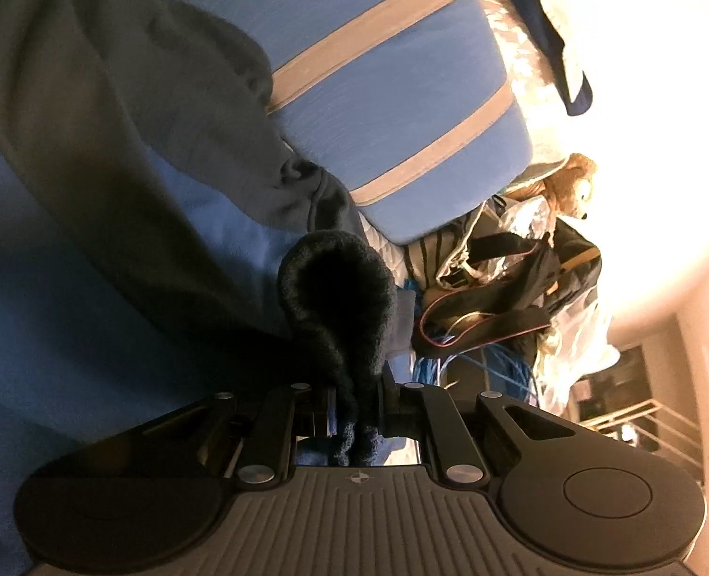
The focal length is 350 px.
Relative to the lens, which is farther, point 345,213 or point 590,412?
point 590,412

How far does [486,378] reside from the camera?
64.3 centimetres

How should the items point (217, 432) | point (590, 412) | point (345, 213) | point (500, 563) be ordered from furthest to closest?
point (590, 412)
point (345, 213)
point (217, 432)
point (500, 563)

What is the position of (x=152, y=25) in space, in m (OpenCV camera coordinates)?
(-0.164, -0.211, 0.181)

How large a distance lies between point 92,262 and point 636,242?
1920 millimetres

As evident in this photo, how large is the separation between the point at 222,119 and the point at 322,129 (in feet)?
0.559

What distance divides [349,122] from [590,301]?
961 mm

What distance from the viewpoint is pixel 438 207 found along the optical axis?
563 mm

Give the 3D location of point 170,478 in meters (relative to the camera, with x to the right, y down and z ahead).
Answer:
(-0.037, 0.038, 0.054)

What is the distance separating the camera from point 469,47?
0.344m

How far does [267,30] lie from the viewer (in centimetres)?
27.4

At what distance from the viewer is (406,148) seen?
0.447 meters

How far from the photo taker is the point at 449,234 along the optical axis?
627 mm

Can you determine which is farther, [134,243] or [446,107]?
[446,107]

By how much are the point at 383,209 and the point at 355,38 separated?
283mm

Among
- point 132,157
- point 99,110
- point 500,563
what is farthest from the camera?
point 132,157

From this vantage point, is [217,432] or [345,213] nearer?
[217,432]

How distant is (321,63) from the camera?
321 mm

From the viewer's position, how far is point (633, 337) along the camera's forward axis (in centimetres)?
267.8

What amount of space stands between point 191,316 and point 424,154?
387 millimetres

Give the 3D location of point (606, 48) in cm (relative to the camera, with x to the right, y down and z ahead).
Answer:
(61.0, -58.4, 51.6)

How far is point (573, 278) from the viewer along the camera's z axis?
93.2 centimetres

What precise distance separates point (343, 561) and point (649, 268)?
2331 mm
